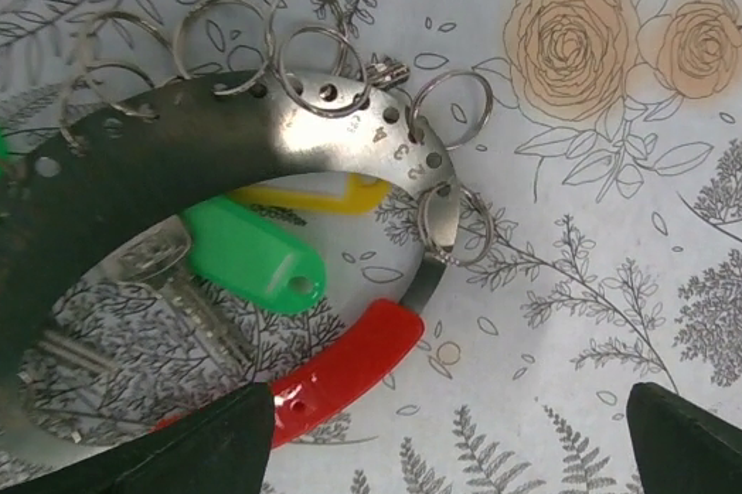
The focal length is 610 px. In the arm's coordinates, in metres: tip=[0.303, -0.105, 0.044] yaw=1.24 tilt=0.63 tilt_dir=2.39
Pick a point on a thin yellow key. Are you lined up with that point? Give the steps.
Thin yellow key: pixel (337, 193)
Where the gripper would land if it went straight down: (423, 343)
Offset right in the picture ~ -0.023 m
Offset up in the picture ~ 0.045 m
Picture right, in the arm's axes = (cos(yaw), sin(yaw)) = (cos(1.24), sin(1.24)) = (0.325, 0.946)
Picture up, in the arm's axes = (-sin(yaw), cos(yaw)) = (-0.946, 0.325)
Move = offset right * picture right + offset up * picture up = -0.023 * (0.325, 0.946) + 0.045 * (-0.946, 0.325) = (-0.050, -0.007) m
Goal = tip + move = (0.303, -0.105) + (-0.050, -0.007) = (0.253, -0.112) m
Length of the move = sqrt((-0.050)**2 + (-0.007)**2) = 0.050 m
Lined up (within 0.02 m)? 0.050 >= 0.02, so no
